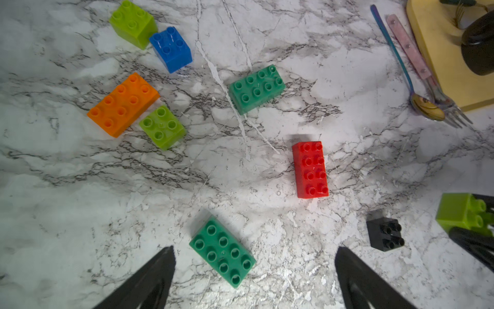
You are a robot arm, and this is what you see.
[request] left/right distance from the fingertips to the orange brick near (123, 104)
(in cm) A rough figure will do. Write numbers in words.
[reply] Left: thirteen centimetres.
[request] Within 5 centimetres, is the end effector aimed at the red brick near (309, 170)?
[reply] Nope.
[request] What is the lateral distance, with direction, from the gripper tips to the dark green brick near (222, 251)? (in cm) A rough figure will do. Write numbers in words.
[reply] Left: three centimetres.
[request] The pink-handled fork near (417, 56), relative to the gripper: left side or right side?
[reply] Right.
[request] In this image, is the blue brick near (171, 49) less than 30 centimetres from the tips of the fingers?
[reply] Yep.
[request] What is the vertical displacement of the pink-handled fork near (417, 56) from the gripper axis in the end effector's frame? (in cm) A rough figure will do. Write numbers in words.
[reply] Up: ten centimetres.
